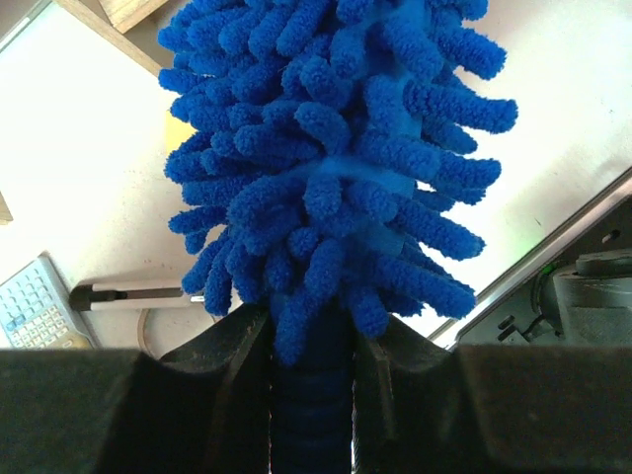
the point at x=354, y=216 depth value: 9.6 cm
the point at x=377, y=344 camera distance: 8.4 cm
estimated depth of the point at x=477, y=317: 34.1 cm
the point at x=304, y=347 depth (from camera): 10.1 cm
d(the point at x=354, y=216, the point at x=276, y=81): 4.0 cm
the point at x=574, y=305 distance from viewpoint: 22.2 cm
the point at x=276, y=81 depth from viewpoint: 9.8 cm
